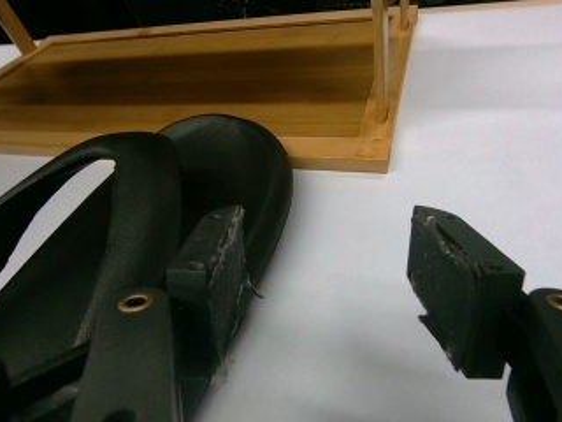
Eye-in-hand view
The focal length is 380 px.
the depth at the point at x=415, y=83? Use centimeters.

27.1cm.

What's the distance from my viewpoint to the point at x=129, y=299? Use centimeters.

6.9cm.

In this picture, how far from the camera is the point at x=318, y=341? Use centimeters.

15.3cm.

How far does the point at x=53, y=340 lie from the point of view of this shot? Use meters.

0.145m.

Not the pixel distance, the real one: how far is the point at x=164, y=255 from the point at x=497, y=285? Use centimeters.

10.4cm.

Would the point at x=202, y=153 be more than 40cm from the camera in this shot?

No.

